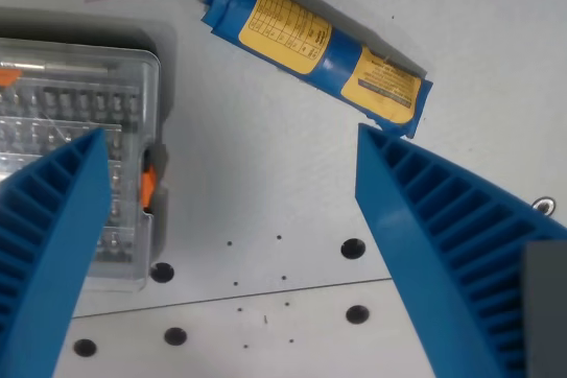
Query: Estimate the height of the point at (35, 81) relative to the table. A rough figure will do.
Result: Its height is 0.02m.
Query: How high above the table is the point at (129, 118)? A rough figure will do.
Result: It's 0.02m up.
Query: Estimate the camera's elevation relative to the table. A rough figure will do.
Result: The camera is at 0.38m.
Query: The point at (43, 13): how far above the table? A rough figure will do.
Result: It's 0.00m up.
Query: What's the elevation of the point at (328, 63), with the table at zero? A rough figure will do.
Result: Its height is 0.03m.
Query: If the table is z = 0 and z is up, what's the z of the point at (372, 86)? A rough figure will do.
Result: Its height is 0.03m.
